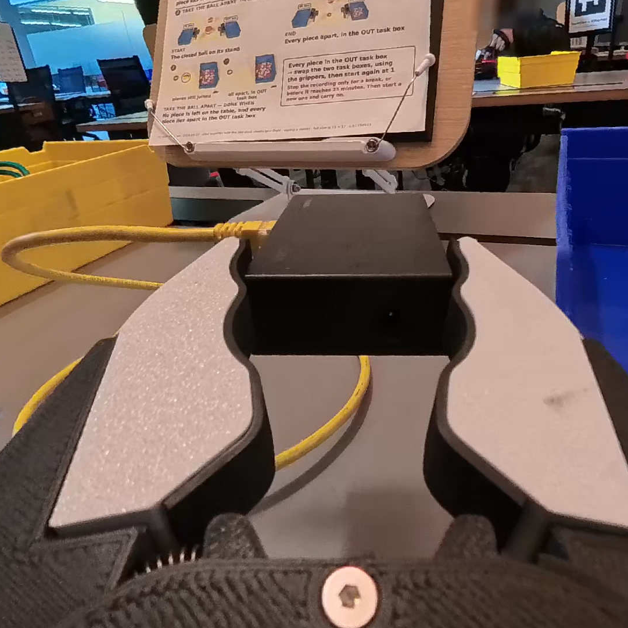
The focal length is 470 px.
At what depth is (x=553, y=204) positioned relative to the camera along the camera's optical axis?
1.647 ft

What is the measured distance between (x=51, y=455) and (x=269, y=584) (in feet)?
0.131

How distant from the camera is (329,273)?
11.4 cm

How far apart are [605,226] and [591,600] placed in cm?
42.2

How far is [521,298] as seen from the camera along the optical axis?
0.099 meters

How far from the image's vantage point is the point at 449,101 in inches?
14.76

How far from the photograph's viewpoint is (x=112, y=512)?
6.7 centimetres

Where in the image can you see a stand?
(458,51)

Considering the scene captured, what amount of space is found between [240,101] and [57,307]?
0.821 feet

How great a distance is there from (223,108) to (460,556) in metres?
0.471

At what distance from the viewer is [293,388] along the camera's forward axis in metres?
0.283

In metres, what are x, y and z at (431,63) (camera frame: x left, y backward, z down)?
(-0.102, -0.373, -0.216)

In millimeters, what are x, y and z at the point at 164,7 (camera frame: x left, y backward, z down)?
(159, -490, -334)

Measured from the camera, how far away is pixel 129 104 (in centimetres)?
432.5

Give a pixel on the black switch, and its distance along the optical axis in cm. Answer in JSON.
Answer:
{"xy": [348, 269], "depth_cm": 11.5}

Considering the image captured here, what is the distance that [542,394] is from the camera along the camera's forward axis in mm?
78
